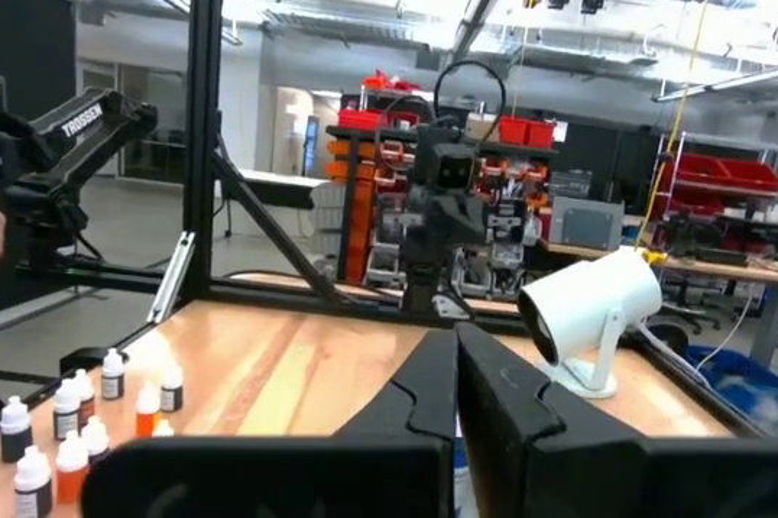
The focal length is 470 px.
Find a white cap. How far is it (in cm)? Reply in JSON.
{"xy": [16, 417], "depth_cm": 35.1}
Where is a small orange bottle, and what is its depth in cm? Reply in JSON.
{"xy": [148, 400], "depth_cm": 39.8}
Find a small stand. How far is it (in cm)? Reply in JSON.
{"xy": [587, 378], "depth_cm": 59.0}
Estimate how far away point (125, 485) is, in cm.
3.6
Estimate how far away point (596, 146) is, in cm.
417.4
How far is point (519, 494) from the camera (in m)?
0.063
